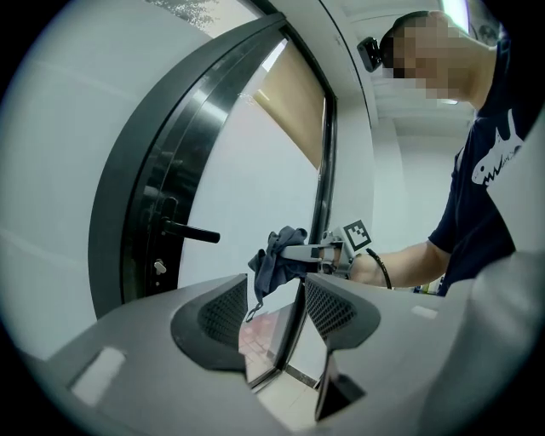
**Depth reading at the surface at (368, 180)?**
764 mm.

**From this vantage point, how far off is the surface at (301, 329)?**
747 mm.

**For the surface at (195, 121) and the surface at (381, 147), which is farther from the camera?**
The surface at (381, 147).

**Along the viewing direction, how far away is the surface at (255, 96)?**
360 mm.

